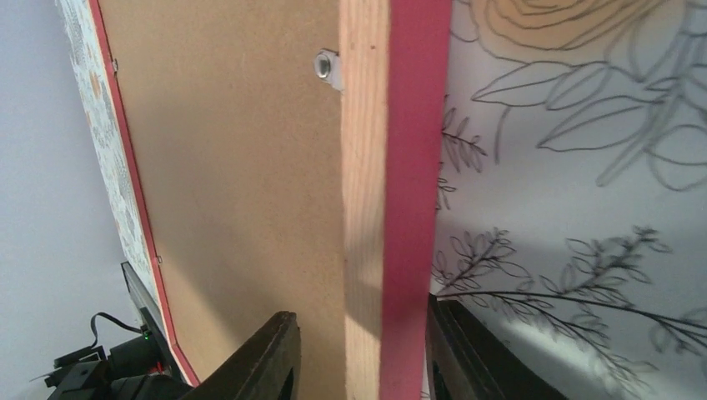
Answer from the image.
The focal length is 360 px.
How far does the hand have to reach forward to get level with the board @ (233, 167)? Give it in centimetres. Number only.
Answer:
7.8
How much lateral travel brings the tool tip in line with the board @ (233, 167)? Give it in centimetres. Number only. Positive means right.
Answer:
-5.8
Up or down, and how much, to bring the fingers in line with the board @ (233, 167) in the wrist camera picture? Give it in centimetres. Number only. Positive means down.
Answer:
-1.8
